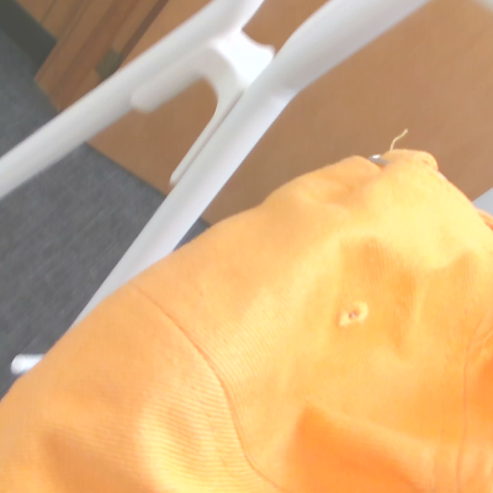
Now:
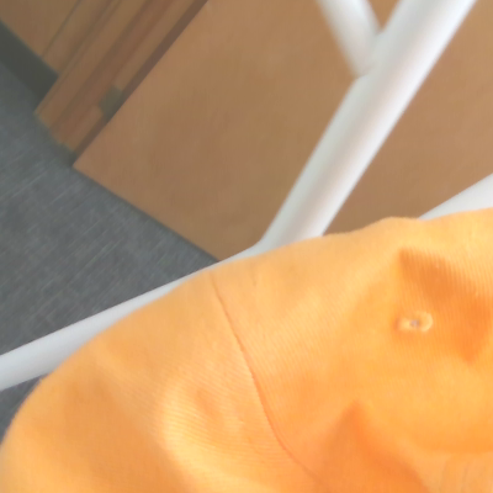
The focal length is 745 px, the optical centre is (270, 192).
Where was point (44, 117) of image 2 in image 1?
[43, 85]
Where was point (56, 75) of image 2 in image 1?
[54, 40]
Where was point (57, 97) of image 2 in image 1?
[55, 65]
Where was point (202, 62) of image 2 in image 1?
hidden
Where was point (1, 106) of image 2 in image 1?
[0, 73]
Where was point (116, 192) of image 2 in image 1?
[114, 160]
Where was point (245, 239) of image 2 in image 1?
[242, 206]
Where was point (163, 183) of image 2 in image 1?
[160, 149]
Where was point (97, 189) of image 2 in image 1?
[95, 156]
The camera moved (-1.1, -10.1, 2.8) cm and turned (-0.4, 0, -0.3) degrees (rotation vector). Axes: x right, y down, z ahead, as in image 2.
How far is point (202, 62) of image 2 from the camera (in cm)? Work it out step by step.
Match in image 1: hidden, so can't triangulate
Estimated depth ≈ 162.2 cm
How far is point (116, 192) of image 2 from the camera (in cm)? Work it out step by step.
Match in image 1: (114, 160)
Lens distortion: small
With the camera's turn undone = (114, 160) rotated by (0.4, 0, 0.3) degrees = (114, 154)
Parallax in y = 154 - 192 = -38 px
Pixels from centre = 154 - 192 = -38 px
Depth = (focal length · move down - pixels from centre · move ahead) / parallax = (745 · (-10.1) - (-38) · 2.8) / (-38) = (-7524.5 - (-106.4)) / (-38) = -7418.1 / (-38) = 195.2 cm
